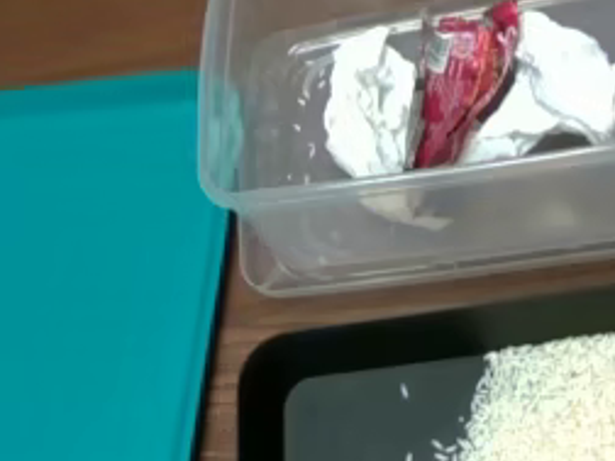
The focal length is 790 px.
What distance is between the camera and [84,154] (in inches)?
20.98

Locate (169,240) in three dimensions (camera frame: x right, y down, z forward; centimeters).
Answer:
(-8.3, 0.6, 47.9)

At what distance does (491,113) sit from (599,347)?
0.455 ft

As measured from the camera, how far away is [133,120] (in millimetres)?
535

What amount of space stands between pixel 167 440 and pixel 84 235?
149mm

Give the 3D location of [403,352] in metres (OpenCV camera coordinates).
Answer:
(0.048, 0.060, 0.394)

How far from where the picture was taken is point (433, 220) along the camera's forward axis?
0.37 m

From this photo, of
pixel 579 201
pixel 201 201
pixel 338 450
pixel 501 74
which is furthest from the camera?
pixel 201 201

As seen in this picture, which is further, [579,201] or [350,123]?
[350,123]

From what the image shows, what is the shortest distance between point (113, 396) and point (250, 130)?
0.17 metres

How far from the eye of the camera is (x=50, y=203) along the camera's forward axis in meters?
0.52

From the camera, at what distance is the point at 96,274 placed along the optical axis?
482mm

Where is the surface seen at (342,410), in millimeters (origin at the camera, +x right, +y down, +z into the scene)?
(18, 90, 399)

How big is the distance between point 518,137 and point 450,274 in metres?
0.08

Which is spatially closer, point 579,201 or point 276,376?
point 579,201

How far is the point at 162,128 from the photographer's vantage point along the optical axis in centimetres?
52.5

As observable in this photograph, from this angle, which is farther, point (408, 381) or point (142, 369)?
point (142, 369)

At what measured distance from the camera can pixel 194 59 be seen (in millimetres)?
551

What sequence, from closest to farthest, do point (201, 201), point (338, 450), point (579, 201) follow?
point (579, 201) < point (338, 450) < point (201, 201)

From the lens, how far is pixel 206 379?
1.411 feet

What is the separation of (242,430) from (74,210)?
0.679 feet

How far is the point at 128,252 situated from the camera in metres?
0.48

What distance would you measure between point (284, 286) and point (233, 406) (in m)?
0.07
